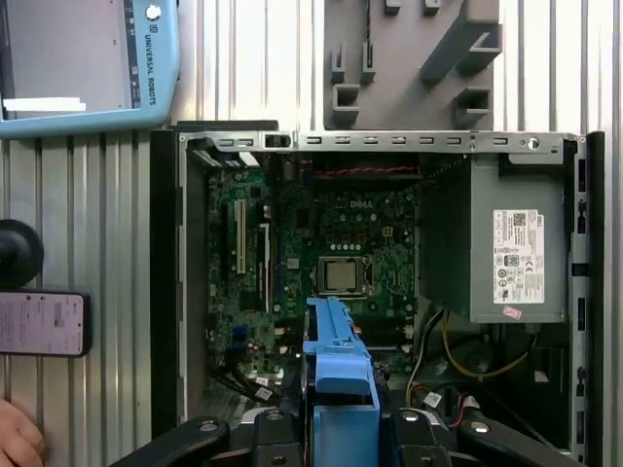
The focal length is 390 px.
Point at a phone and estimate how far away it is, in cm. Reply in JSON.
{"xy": [42, 323], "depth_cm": 45.9}
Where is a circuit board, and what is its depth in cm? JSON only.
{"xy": [312, 242], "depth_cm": 45.6}
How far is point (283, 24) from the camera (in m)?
0.469
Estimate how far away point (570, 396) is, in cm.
30.9
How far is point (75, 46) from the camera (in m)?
0.438
